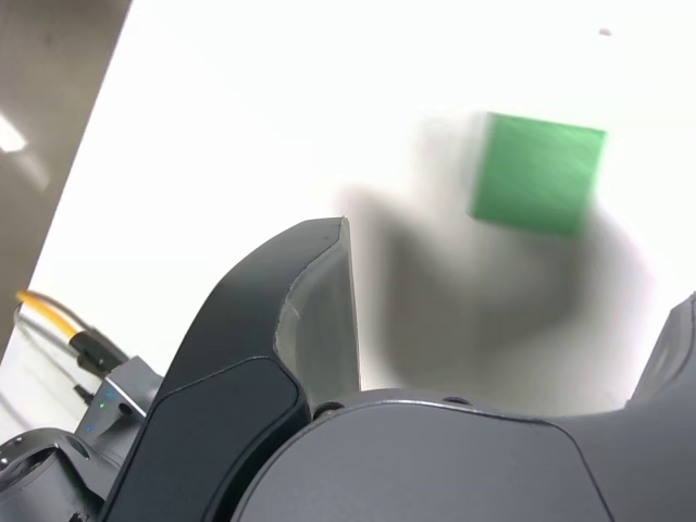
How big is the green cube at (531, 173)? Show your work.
True size ≈ 3.8 cm
Edge pixels: (480, 164), (591, 185)
Apparent size = √((591 - 480)² + (185 - 164)²) = 113 px
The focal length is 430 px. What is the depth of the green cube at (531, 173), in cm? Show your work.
Distance = focal length × true size / apparent size = 430 × 3.8 / 113 = 14.5 cm
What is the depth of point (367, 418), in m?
0.060
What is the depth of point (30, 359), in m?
0.371
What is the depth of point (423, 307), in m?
0.226
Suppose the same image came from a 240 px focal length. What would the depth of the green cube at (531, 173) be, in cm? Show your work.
Distance = focal length × true size / apparent size = 240 × 3.8 / 113 = 8.1 cm
